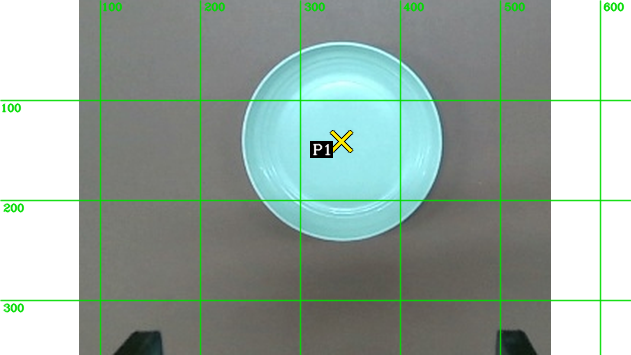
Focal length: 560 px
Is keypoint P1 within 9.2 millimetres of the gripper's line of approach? No.
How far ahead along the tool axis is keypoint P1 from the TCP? 415 millimetres.
